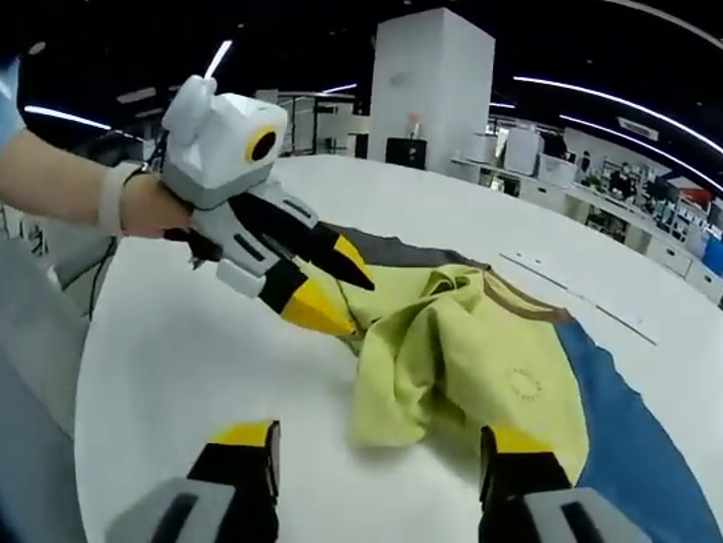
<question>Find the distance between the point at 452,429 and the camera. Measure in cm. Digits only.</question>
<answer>14.7</answer>
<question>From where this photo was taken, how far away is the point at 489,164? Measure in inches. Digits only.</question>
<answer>88.7</answer>
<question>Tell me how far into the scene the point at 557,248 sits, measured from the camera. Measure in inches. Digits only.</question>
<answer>18.4</answer>
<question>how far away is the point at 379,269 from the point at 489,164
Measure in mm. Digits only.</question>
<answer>2450</answer>
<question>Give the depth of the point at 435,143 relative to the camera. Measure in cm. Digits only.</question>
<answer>248.4</answer>
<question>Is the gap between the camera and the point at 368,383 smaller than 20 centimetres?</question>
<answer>yes</answer>
